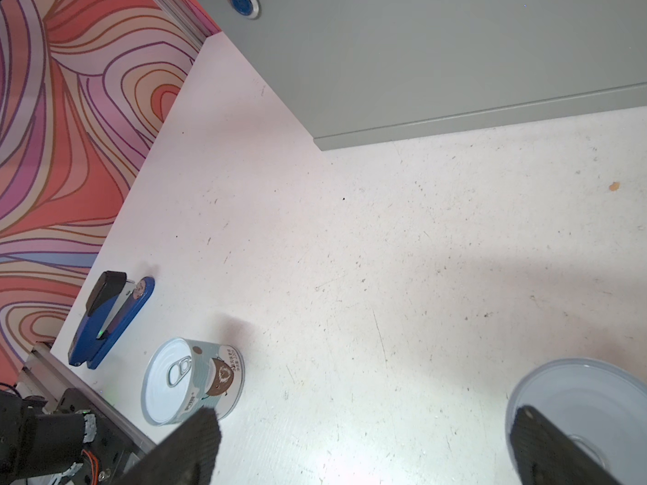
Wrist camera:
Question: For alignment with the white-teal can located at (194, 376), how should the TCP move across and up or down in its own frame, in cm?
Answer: left by 15.4 centimetres, down by 14.1 centimetres

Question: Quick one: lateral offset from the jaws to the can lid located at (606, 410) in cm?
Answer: right by 11.9 centimetres

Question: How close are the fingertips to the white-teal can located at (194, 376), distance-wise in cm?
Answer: about 25.4 centimetres

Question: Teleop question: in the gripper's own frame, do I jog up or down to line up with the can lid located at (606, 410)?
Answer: down

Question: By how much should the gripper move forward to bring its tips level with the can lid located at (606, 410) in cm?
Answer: about 3.7 centimetres

